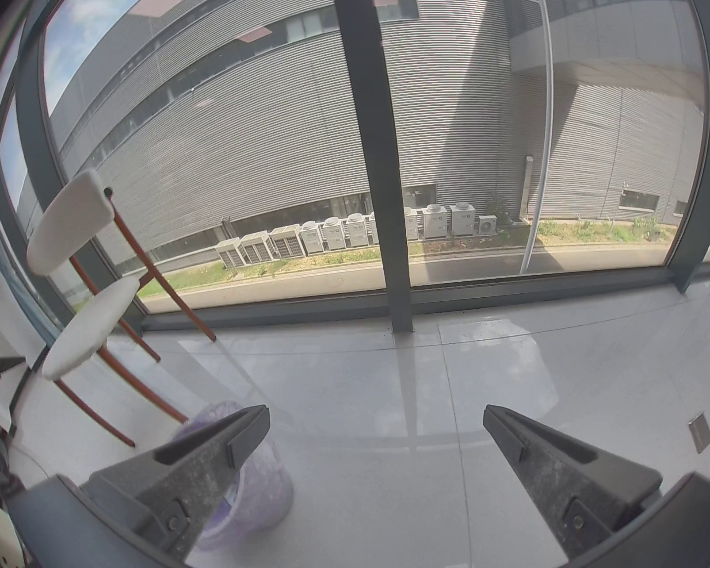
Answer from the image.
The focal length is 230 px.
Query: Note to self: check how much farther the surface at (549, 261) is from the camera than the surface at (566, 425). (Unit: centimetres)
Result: 30.7
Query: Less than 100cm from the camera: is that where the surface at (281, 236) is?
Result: yes
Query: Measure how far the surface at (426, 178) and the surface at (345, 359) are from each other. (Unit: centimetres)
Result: 56.8
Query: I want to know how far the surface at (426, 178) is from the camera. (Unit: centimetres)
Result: 57.7
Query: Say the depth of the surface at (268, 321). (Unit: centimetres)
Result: 84.9
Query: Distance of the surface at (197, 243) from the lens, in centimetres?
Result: 77.4
